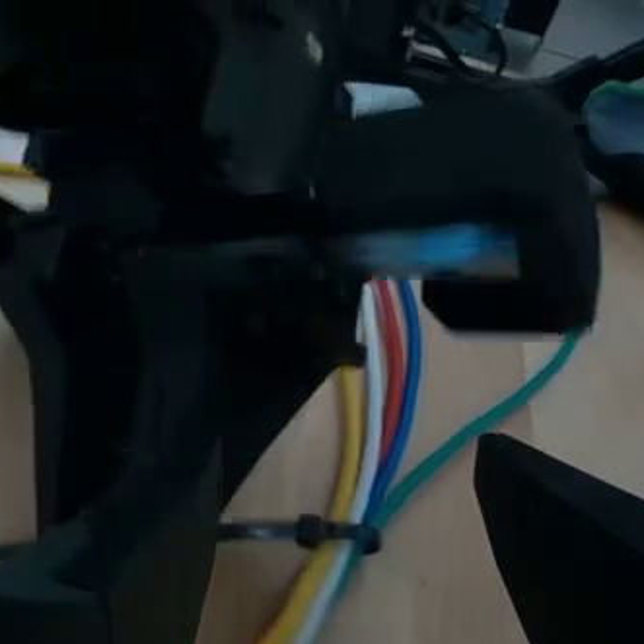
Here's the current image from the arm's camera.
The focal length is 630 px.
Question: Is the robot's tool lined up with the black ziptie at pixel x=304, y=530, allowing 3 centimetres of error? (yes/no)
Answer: no

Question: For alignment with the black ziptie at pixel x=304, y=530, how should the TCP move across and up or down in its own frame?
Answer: 0.8 centimetres to the left / 5.2 centimetres down

